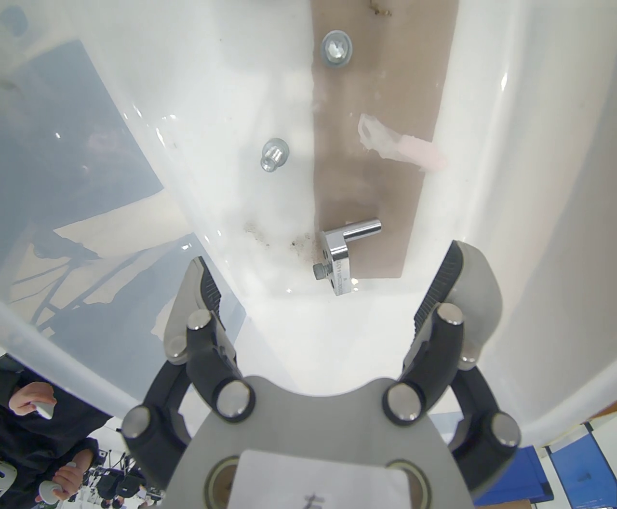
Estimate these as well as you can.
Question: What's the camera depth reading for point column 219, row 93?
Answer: 103mm from the camera.

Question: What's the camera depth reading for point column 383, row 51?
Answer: Depth: 95mm.

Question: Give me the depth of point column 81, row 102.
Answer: It's 85mm away.

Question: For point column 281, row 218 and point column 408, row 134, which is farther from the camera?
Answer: It's point column 281, row 218.

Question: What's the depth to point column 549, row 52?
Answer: 92mm from the camera.

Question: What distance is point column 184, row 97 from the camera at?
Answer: About 104mm from the camera.

